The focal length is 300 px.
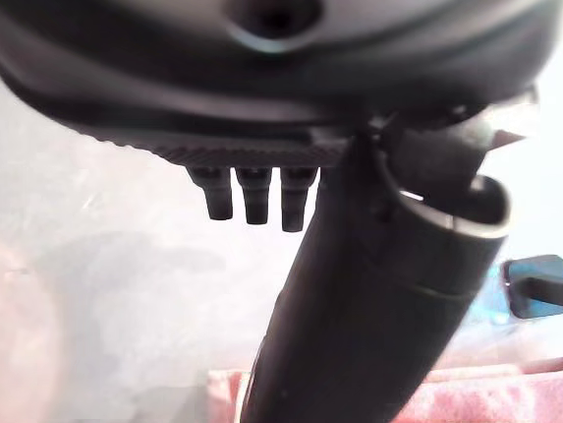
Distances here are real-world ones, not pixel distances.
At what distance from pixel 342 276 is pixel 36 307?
0.482m

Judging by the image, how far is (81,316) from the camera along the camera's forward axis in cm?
38.2

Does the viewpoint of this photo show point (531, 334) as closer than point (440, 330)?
No

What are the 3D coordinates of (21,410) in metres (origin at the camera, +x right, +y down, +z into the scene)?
(-0.349, 0.267, 0.388)

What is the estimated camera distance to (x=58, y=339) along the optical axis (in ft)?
1.268

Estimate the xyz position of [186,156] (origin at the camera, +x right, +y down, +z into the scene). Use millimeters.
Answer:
(-25, -14, 78)

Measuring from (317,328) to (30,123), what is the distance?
488 mm

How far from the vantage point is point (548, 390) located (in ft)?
0.767

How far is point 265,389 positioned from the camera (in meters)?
0.095

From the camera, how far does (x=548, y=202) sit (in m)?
0.307

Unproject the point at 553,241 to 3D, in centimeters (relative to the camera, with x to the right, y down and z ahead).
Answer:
(29.0, 3.2, 30.4)

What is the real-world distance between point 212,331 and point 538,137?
0.425m

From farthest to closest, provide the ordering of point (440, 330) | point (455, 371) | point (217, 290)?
point (217, 290)
point (455, 371)
point (440, 330)

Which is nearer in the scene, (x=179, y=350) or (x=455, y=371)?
(x=455, y=371)

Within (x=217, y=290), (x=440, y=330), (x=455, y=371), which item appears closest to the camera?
(x=440, y=330)

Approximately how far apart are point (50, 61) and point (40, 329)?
46.8 centimetres

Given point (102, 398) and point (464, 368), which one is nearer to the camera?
point (464, 368)

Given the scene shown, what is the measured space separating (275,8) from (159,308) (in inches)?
15.18

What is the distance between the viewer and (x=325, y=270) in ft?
0.214

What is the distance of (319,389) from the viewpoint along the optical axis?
7.6 centimetres

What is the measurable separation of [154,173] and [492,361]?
1.354ft

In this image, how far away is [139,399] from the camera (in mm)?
369

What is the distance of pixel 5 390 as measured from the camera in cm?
39.5
